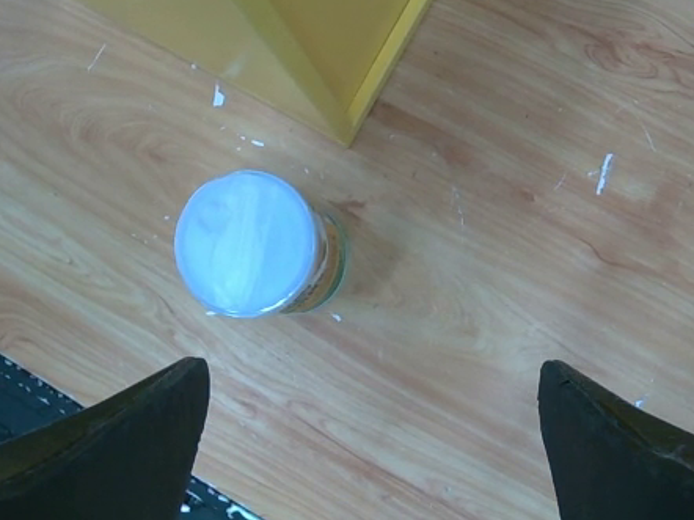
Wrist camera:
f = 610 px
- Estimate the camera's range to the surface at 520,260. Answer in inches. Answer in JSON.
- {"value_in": 14.6}
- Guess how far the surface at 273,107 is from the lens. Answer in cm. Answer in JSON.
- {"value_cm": 40.0}
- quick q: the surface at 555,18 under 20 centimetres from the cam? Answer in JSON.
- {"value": false}
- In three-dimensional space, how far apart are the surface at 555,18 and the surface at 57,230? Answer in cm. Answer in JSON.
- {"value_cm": 35.8}
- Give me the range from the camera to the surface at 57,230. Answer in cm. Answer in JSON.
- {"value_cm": 43.6}
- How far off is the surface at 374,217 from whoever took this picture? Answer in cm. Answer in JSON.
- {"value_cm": 39.1}
